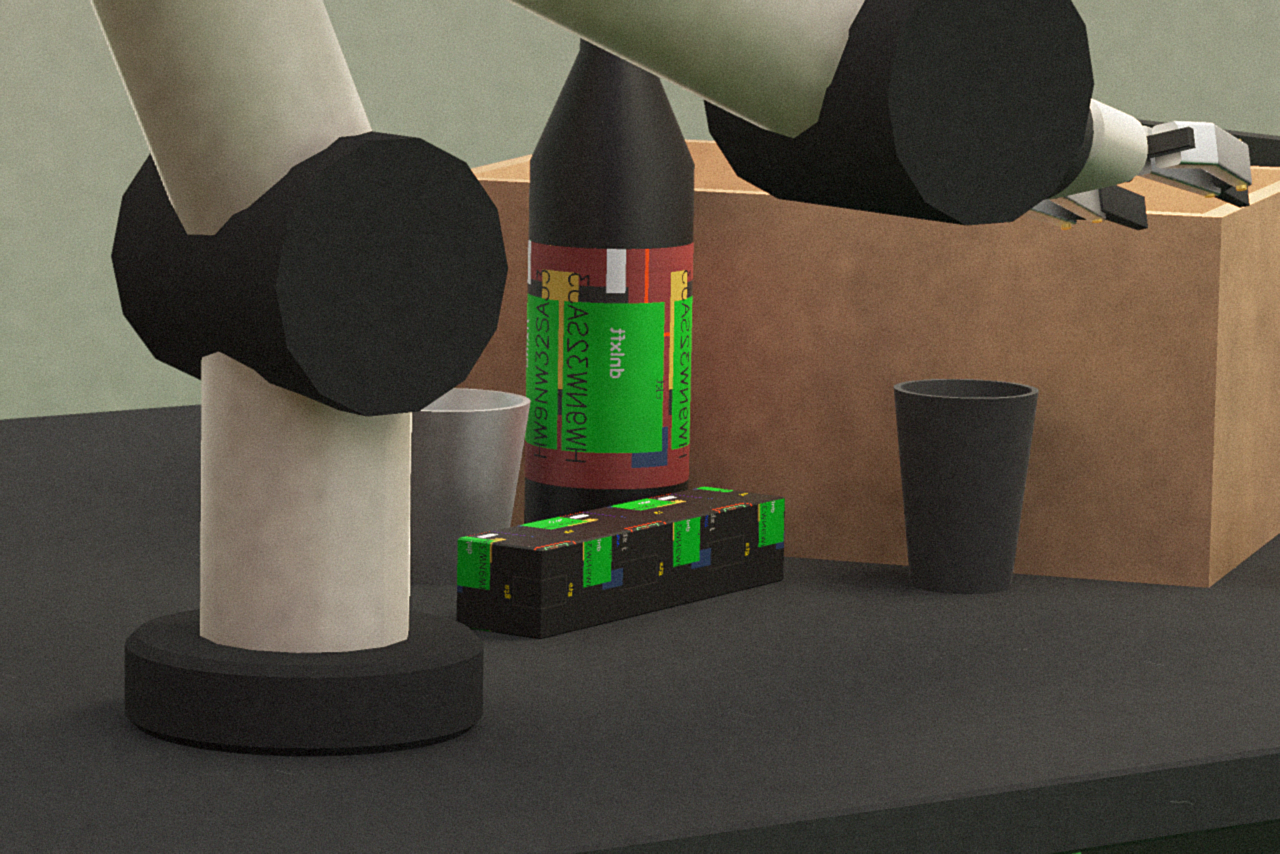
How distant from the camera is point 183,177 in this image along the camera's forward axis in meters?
1.882

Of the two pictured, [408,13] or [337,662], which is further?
[408,13]

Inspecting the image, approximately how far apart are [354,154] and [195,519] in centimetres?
59.0

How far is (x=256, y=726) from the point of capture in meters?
1.885

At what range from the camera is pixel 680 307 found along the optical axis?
90.28 inches

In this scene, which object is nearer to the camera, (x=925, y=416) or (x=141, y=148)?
(x=925, y=416)

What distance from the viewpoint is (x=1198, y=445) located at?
2.283 m

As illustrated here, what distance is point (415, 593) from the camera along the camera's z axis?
223.8 centimetres

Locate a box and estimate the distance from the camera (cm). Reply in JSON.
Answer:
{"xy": [619, 561], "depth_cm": 217.6}

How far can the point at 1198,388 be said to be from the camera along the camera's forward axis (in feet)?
7.480

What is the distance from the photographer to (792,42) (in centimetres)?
191.6

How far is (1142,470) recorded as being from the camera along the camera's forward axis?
229.3 cm

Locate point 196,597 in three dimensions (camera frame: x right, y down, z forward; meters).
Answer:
(-0.196, 0.075, 2.218)

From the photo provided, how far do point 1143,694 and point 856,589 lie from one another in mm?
256

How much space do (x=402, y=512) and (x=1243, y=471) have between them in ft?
1.851

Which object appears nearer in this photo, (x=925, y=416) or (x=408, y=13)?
(x=925, y=416)

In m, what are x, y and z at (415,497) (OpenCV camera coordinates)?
(-0.101, 0.032, 2.252)

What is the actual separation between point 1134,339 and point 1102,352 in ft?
0.053
